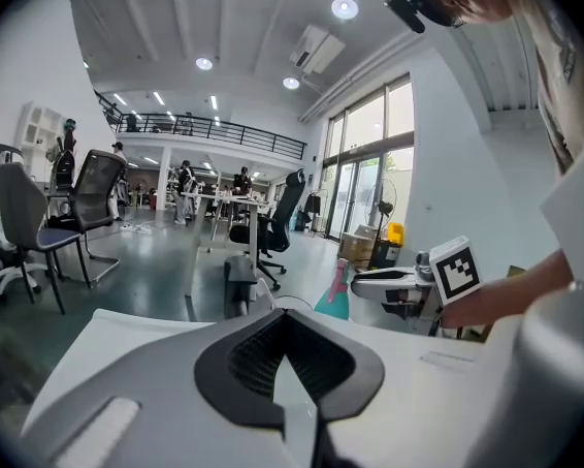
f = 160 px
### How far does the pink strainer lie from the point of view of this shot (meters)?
Not found

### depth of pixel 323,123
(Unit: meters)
4.74m

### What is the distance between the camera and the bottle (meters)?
0.25m

